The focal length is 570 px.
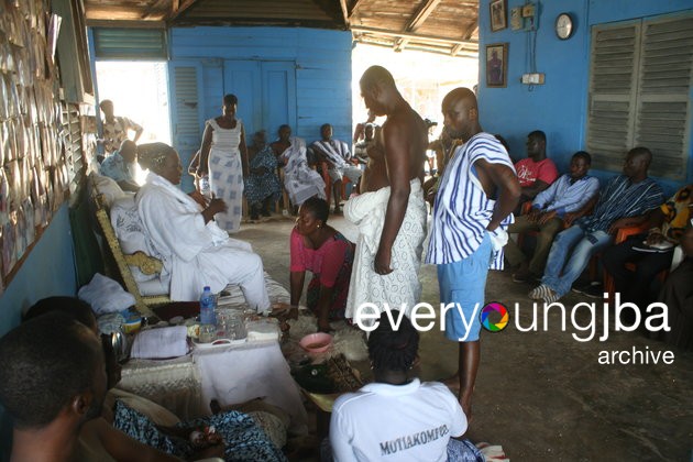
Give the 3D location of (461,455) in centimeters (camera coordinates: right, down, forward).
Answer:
(41, 81, 206)

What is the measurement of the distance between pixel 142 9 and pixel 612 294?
7.44 meters

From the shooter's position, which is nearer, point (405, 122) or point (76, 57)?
point (405, 122)

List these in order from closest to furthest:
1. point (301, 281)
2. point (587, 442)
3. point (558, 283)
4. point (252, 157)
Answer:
point (587, 442), point (301, 281), point (558, 283), point (252, 157)

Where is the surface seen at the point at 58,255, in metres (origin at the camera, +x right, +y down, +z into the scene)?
(-1.47, 0.13, 2.93)

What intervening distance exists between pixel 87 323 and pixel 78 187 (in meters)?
2.74

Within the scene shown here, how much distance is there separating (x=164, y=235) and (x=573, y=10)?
4.29 metres

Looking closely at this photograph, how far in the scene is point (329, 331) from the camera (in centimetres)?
382

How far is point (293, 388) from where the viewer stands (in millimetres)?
2908

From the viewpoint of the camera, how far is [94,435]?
148 cm

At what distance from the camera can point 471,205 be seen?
2.73 meters

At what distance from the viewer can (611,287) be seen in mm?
4531

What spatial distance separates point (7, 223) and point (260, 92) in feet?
24.9

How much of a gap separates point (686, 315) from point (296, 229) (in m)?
2.57

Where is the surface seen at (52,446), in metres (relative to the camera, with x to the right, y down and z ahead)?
(-0.61, 0.45, 1.19)

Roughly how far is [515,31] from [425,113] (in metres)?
9.70

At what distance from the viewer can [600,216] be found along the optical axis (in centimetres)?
475

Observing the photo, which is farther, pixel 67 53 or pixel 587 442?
pixel 67 53

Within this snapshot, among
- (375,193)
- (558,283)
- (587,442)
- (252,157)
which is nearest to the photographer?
(587,442)

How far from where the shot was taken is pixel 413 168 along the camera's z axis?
10.00 ft

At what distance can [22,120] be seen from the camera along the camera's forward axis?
215cm

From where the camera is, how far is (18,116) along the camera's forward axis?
2.07 m

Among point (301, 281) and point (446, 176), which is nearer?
point (446, 176)
